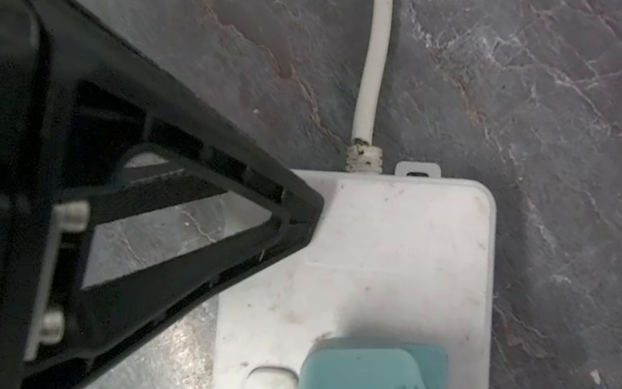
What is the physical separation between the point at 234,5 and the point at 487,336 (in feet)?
0.458

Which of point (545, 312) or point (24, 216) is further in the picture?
point (545, 312)

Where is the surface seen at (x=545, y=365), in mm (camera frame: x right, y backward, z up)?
(77, -149, -53)

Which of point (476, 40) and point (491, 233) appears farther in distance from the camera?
point (476, 40)

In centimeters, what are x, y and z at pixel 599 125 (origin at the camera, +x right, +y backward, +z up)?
(9.8, -15.5, 2.2)

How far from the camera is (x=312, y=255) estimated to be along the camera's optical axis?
0.439ft

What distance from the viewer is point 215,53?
18.5cm

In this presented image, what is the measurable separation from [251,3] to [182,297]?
11.5cm

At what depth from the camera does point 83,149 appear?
78 millimetres

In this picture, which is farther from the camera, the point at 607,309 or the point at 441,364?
the point at 607,309

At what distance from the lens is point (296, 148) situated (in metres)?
0.174

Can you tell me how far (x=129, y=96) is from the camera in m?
0.078

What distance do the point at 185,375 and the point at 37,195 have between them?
0.115 m

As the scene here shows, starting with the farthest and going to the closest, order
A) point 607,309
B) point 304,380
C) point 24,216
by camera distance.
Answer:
point 607,309 → point 304,380 → point 24,216

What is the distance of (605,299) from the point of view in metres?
0.148

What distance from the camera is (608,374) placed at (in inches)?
5.70

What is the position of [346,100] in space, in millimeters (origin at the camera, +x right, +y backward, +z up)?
(14, -173, 31)

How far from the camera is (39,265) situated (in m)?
0.076

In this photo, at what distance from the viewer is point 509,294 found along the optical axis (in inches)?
6.06

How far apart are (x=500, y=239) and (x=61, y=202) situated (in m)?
0.129

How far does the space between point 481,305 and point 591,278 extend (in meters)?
0.054

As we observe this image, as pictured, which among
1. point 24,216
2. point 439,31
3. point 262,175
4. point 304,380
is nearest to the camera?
point 24,216
